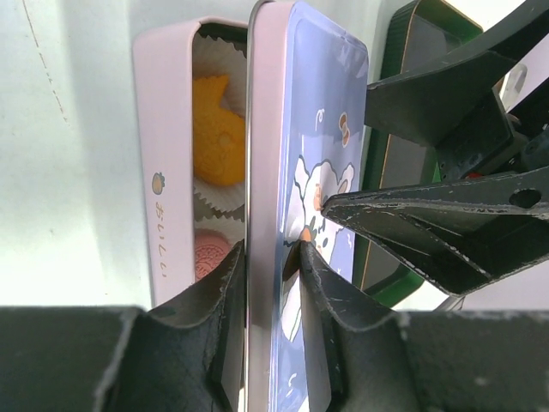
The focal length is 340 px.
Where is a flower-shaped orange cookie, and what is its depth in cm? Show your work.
Pixel: (218, 129)
Edges: (219, 76), (219, 184)
Size in pixels = 184 - 76 = 108 px
True size ≈ 5.3 cm
Depth = focal length × true size / size in pixels = 340 × 5.3 / 108 = 16.7 cm
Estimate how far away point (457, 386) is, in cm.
2.9
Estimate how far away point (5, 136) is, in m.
0.129
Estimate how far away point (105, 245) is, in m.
0.167
